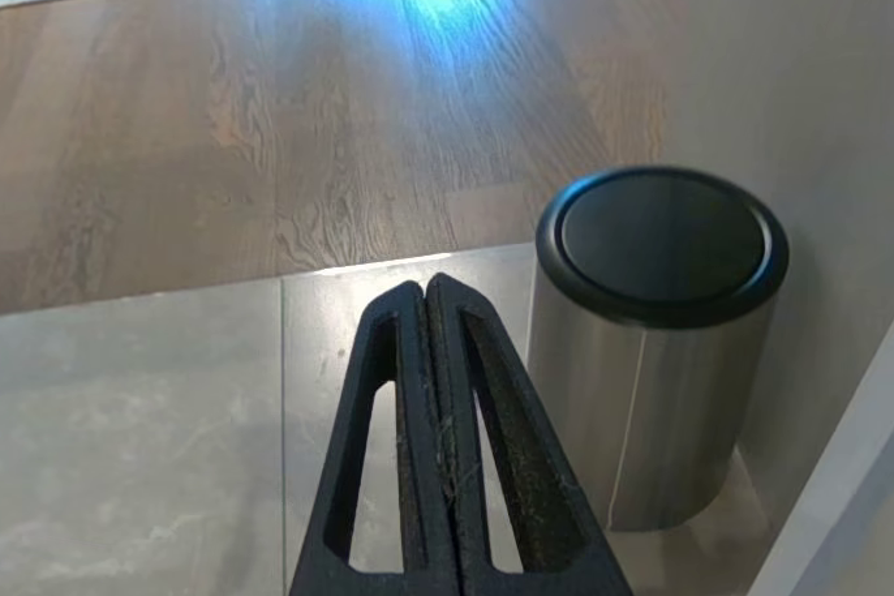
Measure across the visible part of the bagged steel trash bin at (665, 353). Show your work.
Actual size ≈ 20.3 cm
Endpoints: (532, 315), (753, 379)
Size in pixels = √((753 - 532)² + (379 - 315)²) = 230 px
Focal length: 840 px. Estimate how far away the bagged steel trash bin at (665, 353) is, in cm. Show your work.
Depth = focal length × actual size / size in pixels = 840 × 20.3 / 230 = 74.1 cm
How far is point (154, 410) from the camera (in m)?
1.05
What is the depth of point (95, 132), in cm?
147.2
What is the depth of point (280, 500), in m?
0.95
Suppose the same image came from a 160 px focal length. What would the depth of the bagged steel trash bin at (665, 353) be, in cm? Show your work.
Depth = focal length × actual size / size in pixels = 160 × 20.3 / 230 = 14.1 cm
